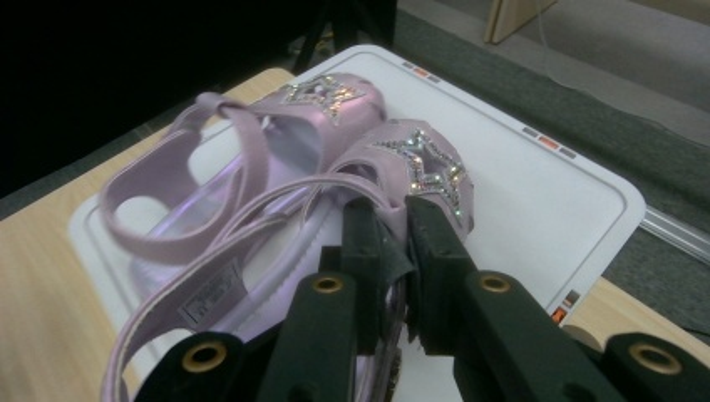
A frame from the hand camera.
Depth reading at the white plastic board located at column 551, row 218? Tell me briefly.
The camera is 21.6 cm from the white plastic board located at column 551, row 218.
